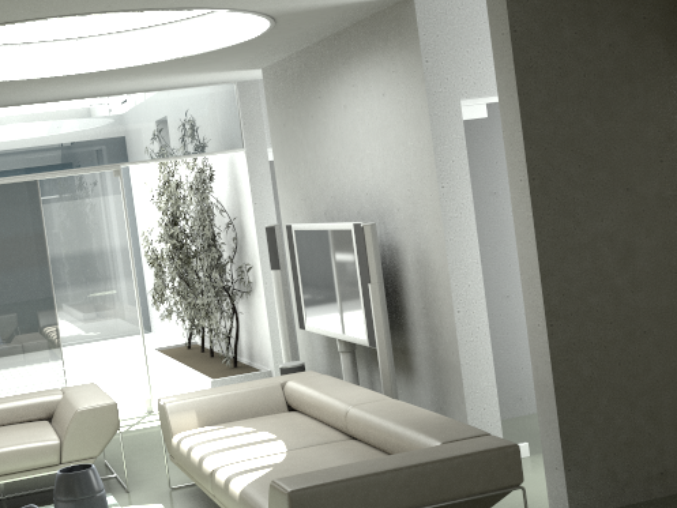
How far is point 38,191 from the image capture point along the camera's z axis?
9845mm

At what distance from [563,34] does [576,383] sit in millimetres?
1662

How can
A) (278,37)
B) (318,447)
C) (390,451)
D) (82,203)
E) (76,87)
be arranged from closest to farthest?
1. (390,451)
2. (318,447)
3. (278,37)
4. (76,87)
5. (82,203)

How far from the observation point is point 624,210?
5912 millimetres

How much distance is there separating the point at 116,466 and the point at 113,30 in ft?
9.74

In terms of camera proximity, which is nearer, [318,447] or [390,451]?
[390,451]

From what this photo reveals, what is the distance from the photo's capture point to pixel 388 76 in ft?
23.5

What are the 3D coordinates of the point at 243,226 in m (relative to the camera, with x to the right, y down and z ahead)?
(-0.87, -0.25, 10.90)

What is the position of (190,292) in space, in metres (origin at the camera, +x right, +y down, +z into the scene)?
(-1.47, 0.38, 11.87)

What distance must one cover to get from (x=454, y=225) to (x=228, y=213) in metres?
4.90

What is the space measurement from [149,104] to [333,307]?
3102 millimetres

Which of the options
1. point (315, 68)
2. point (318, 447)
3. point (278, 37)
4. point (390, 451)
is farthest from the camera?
point (315, 68)

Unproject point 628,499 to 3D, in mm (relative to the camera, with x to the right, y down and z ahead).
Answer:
(1401, 1186, 5942)

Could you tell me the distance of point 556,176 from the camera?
19.0ft

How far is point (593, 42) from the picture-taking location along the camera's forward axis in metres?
5.84

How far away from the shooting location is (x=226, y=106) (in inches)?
409

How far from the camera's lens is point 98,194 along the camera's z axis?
32.8ft

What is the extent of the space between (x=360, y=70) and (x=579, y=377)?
2669 millimetres

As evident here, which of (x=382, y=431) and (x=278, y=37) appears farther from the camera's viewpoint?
(x=278, y=37)

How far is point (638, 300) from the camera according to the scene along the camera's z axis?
234 inches

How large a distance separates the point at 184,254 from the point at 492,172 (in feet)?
17.6

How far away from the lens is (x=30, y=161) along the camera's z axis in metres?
9.86

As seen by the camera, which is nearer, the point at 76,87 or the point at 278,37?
the point at 278,37
